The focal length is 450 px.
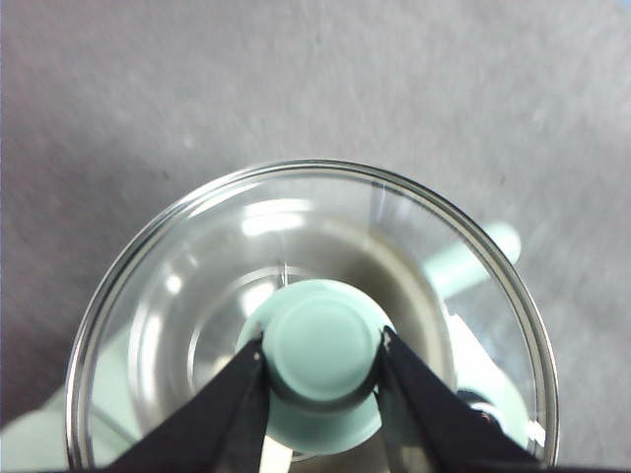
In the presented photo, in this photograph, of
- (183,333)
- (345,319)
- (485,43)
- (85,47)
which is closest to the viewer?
(345,319)

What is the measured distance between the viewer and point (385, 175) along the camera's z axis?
0.176 meters

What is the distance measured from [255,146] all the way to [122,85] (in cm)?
13.2

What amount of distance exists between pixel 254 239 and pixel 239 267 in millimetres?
13

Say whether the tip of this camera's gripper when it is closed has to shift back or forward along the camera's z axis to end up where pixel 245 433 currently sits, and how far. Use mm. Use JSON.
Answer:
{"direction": "back", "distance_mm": 28}

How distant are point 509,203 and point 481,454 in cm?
41.5

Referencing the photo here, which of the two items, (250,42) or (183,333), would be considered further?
(250,42)

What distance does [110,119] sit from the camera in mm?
394

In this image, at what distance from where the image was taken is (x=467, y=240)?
0.171 meters

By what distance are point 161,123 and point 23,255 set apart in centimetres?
15.5

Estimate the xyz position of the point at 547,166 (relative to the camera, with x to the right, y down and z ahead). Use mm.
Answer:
(236, -74, 472)

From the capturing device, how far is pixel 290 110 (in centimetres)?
43.5

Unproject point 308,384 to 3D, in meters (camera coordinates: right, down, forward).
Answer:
(-0.003, 0.034, 0.104)

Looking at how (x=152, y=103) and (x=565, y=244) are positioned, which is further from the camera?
(x=565, y=244)

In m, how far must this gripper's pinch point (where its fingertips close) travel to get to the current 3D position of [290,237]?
0.073

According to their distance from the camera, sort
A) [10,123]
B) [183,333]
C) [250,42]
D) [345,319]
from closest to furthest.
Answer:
[345,319], [183,333], [10,123], [250,42]

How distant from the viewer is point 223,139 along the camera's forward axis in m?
0.409

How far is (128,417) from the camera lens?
0.823 feet

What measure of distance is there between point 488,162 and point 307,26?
0.240 m

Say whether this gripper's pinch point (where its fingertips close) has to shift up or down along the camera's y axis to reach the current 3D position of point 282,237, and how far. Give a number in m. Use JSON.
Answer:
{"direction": "up", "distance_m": 0.029}

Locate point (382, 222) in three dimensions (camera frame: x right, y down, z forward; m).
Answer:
(0.025, -0.006, 0.188)

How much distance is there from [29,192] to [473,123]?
41.8cm

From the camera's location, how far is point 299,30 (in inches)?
18.76

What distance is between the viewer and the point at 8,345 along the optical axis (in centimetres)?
31.5

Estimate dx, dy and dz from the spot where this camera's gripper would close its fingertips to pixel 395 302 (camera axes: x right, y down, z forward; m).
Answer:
(0.029, -0.003, 0.059)

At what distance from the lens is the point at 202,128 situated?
0.409 meters
